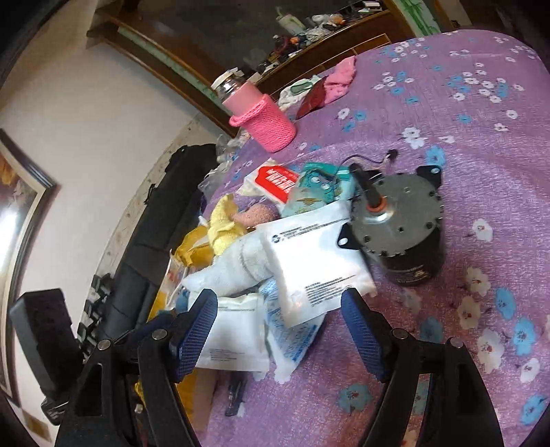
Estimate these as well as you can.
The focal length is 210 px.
What's the distance to the red-and-white pack @ (275,179) from the camera position?
Answer:
About 22.8 cm.
Where along the depth axis is the teal pack @ (320,186), counting from the camera?
Answer:
About 18.4 cm.
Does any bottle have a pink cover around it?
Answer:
Yes, one does.
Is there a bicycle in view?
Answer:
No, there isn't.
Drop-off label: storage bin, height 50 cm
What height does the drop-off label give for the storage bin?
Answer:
50 cm
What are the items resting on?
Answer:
They are on a purple cloth with a white and blue flower print.
